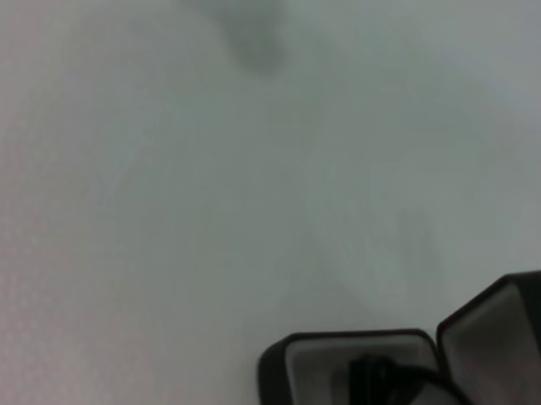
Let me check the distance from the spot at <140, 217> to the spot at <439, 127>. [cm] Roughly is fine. 13 cm
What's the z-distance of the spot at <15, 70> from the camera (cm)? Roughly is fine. 18 cm
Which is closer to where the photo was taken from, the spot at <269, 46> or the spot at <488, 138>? The spot at <269, 46>
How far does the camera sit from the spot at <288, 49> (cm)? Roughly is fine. 24 cm
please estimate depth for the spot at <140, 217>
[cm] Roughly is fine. 19 cm
